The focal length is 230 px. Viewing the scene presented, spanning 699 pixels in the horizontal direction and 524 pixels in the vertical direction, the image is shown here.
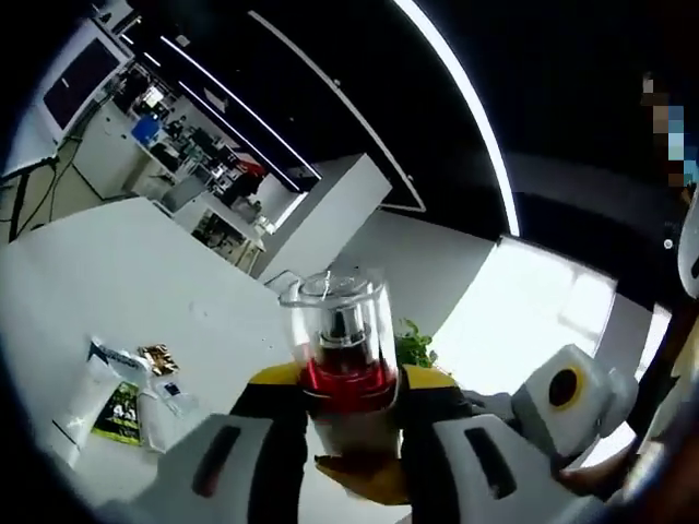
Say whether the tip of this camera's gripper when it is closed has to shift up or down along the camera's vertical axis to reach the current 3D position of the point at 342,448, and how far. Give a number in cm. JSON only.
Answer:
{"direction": "down", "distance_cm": 3.7}

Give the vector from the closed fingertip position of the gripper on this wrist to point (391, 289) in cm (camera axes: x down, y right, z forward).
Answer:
(35.0, 53.9, 310.1)

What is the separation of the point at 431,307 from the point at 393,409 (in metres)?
2.852

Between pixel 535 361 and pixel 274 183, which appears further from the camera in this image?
pixel 274 183

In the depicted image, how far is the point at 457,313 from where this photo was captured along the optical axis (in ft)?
8.285

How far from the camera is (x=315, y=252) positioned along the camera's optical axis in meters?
3.172

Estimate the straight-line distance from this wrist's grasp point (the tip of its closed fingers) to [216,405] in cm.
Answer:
34.6

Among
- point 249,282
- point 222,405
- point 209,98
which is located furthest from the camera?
point 209,98

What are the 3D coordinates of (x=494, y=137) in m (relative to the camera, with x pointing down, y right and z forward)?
(-0.973, 1.097, 1.358)

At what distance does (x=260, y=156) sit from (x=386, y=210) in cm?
368.3

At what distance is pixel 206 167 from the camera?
326.0cm

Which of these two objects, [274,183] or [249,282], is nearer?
[249,282]

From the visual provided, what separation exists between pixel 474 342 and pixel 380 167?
2820 mm

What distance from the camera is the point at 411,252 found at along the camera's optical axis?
3412 millimetres

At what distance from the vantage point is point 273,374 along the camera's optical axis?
0.094m

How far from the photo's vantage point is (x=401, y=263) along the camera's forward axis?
133.49 inches

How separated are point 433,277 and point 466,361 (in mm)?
1217

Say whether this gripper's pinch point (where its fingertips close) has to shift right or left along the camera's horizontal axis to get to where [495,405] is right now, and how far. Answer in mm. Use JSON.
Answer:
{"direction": "right", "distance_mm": 104}

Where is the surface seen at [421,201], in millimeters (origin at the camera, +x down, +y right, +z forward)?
(-963, 1076, 3493)

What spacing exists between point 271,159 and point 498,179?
5490 mm

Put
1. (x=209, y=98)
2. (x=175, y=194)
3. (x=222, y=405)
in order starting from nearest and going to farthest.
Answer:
(x=222, y=405), (x=175, y=194), (x=209, y=98)

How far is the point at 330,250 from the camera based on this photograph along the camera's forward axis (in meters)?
3.292

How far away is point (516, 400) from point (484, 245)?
3103 millimetres

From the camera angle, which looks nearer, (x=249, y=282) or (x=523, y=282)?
(x=249, y=282)

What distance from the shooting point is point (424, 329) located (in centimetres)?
262.0

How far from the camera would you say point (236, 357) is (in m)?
0.465

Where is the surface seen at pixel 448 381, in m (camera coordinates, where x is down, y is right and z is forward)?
(0.049, 0.039, 0.079)
